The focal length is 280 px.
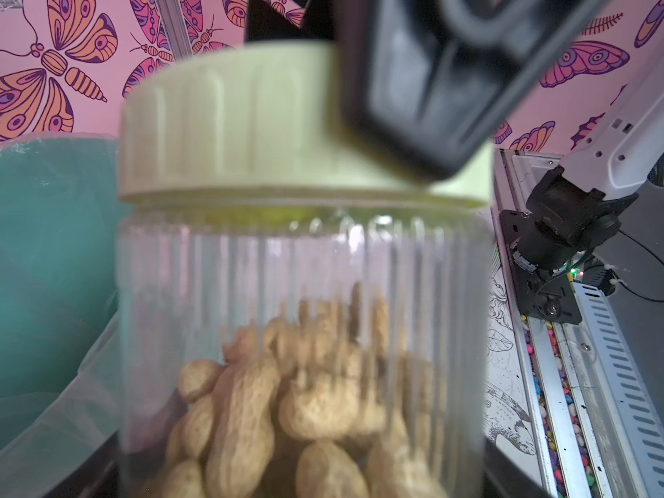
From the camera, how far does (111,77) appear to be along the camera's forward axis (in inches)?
19.24

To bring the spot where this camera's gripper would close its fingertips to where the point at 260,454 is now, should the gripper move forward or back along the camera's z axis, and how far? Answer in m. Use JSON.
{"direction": "back", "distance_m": 0.047}

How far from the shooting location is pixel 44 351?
0.243 m

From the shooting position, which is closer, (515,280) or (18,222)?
(18,222)

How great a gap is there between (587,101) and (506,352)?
0.559 meters

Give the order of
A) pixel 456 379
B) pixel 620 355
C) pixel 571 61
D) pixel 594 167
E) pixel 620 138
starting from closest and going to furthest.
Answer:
pixel 456 379 → pixel 620 138 → pixel 594 167 → pixel 620 355 → pixel 571 61

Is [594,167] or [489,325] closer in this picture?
[594,167]

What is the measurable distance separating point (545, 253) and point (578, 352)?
12.6 cm

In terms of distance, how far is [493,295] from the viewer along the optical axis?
1.467 ft

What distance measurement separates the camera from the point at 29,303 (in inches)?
8.97

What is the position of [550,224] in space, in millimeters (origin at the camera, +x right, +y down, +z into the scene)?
(285, -31, 406)

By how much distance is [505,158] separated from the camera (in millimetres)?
680

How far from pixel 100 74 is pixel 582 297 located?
875 millimetres

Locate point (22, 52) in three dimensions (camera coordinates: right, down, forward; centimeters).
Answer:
(-45.9, -27.3, 35.7)

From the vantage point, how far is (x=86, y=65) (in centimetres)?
44.1

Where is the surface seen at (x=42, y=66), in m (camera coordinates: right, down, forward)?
(-0.454, -0.270, 0.382)

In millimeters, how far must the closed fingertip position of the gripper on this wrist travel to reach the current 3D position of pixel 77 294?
314

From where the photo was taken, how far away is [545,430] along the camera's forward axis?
0.345m

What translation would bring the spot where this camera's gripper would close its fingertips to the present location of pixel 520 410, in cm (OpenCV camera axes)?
(22.5, 12.5, 25.9)

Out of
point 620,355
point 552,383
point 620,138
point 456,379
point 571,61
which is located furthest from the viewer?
point 571,61

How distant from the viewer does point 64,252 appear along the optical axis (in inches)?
9.79

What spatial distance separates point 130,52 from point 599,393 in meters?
0.906

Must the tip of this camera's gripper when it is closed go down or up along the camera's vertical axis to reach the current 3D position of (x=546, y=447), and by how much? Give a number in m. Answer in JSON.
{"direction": "down", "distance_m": 0.151}

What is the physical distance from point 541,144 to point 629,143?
449 mm

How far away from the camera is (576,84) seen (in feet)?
2.023

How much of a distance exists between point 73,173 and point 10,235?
0.069m

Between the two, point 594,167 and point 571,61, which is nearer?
point 594,167
